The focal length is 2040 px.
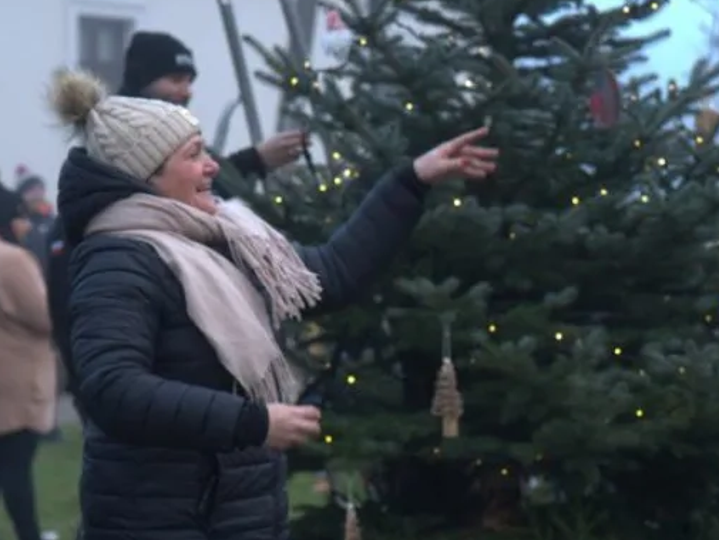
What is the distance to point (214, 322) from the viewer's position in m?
4.17

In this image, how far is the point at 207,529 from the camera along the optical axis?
4.15 meters

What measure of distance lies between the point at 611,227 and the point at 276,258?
5.86 feet

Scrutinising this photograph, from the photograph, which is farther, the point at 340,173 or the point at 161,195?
the point at 340,173

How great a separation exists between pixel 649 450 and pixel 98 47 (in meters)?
19.4

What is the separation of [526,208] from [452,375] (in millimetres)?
650

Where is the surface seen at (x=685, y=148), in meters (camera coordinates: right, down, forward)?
(0.99, -0.37, 6.16)

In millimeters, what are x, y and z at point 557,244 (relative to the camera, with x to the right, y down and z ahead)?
(573, -74, 5886)

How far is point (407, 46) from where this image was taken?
6.08 metres

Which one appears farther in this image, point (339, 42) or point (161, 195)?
point (339, 42)

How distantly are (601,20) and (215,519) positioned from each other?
264 centimetres

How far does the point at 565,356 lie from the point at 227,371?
5.43 feet

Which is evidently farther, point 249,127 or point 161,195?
point 249,127

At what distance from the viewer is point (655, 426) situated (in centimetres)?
557

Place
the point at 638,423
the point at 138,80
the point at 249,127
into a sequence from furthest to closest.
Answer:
the point at 249,127
the point at 138,80
the point at 638,423

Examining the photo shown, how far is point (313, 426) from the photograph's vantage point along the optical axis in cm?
401

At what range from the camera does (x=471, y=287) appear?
19.5 ft

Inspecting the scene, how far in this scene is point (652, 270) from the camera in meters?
6.02

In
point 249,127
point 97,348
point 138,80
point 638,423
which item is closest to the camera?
point 97,348

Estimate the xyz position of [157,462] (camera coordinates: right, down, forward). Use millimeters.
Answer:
(-410, 390, 4141)

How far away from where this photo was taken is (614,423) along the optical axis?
221 inches

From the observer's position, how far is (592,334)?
5643 mm

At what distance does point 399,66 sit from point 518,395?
3.50 ft
